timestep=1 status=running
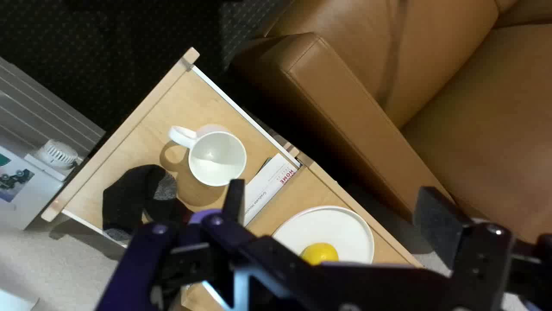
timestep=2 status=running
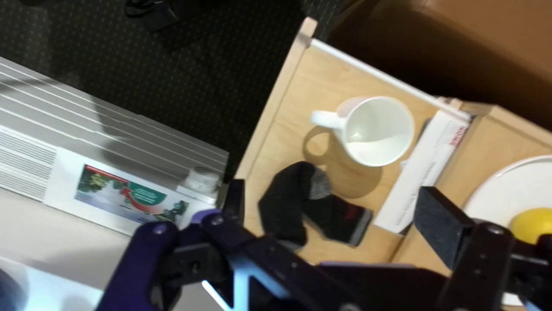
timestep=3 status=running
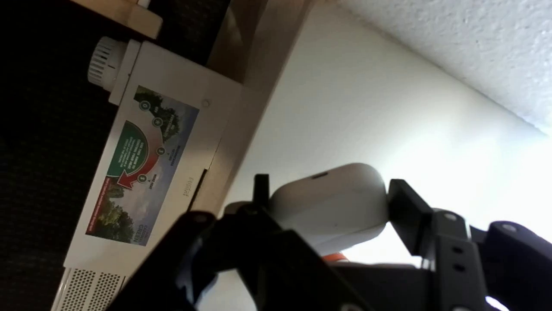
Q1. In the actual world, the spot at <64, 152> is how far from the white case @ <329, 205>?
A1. 102.9 cm

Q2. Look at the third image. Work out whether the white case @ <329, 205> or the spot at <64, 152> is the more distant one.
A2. the spot at <64, 152>

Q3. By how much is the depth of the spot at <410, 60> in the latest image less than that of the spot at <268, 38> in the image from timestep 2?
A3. 86.2 cm

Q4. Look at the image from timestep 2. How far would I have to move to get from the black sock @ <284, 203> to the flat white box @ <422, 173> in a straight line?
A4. 22.6 cm

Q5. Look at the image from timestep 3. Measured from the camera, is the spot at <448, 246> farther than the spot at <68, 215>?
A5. no

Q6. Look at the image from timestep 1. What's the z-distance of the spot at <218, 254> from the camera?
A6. 11.0 cm

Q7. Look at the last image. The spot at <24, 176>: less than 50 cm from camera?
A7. no

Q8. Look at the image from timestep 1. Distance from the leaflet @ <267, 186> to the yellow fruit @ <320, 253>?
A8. 16.8 cm

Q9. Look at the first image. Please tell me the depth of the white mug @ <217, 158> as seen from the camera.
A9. 56.9 cm

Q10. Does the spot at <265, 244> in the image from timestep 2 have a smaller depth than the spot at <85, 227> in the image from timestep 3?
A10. yes

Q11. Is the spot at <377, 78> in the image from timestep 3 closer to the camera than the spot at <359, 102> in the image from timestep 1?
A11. yes

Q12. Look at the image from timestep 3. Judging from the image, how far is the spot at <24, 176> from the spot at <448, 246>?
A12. 115.2 cm

